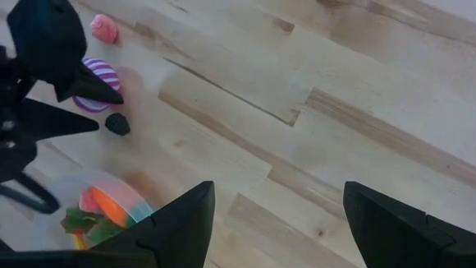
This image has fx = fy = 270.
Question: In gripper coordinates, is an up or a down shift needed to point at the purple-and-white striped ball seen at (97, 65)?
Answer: Up.

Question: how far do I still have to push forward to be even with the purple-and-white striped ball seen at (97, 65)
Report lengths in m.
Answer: 0.208 m.

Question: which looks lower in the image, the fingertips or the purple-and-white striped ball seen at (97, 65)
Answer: The fingertips.

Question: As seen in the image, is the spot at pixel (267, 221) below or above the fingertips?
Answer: Below.

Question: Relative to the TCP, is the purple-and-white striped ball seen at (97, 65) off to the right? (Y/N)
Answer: N.

